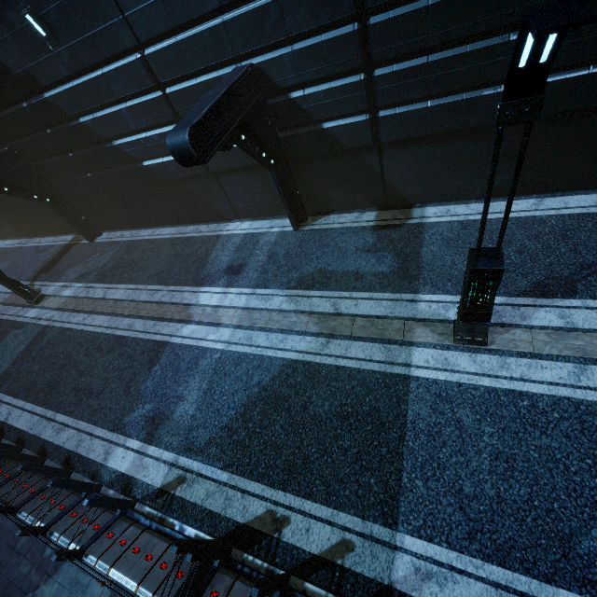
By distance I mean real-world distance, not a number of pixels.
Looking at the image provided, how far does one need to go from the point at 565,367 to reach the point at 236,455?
22.6 feet

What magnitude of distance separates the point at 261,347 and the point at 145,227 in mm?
10840

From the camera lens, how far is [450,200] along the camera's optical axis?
930 centimetres

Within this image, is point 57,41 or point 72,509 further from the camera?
point 57,41

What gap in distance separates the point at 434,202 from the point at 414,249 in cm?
214

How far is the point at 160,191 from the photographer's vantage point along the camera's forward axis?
1266 cm

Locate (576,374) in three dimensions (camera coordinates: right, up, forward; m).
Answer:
(5.18, -1.42, 5.57)

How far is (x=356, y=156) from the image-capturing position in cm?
902

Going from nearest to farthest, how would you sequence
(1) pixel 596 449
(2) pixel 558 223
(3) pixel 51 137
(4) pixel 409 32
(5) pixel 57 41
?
(1) pixel 596 449 → (4) pixel 409 32 → (2) pixel 558 223 → (5) pixel 57 41 → (3) pixel 51 137

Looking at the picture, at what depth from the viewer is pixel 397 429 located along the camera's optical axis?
5.94 metres

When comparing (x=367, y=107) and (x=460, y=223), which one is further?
(x=460, y=223)

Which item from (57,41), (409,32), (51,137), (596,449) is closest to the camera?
(596,449)

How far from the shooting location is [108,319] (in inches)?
444

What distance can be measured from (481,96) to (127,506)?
12067 mm

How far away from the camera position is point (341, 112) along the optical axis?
7.95 m

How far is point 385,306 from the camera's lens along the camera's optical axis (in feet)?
25.5

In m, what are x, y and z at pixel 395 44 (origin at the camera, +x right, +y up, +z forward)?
(2.13, 5.57, 6.54)

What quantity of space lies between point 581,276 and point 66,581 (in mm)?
12766

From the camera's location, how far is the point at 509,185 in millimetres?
8438

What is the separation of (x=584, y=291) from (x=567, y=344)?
1.46 meters

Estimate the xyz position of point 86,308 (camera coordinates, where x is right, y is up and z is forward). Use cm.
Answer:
(-865, -40, 1217)

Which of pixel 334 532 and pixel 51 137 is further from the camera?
pixel 51 137

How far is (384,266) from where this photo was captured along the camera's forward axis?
28.2 feet
